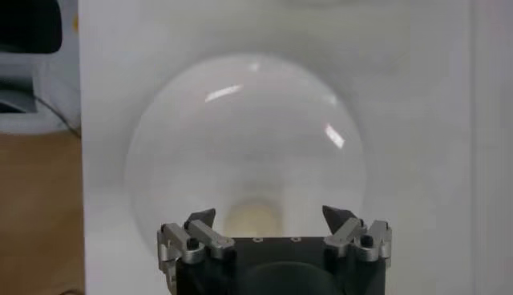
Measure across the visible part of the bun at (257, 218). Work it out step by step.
Actual size ~ 7.8 cm
Endpoints: (225, 218), (281, 218)
Size in pixels = 281 - 225 = 56 px
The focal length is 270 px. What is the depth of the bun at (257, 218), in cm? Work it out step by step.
Distance = focal length * actual size / size in pixels = 270 * 7.8 / 56 = 37.6 cm
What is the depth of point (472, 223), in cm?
44.0
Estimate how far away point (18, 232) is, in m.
1.004
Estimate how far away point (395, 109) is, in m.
0.409
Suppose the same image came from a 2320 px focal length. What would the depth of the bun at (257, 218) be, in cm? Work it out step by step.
Distance = focal length * actual size / size in pixels = 2320 * 7.8 / 56 = 323.1 cm
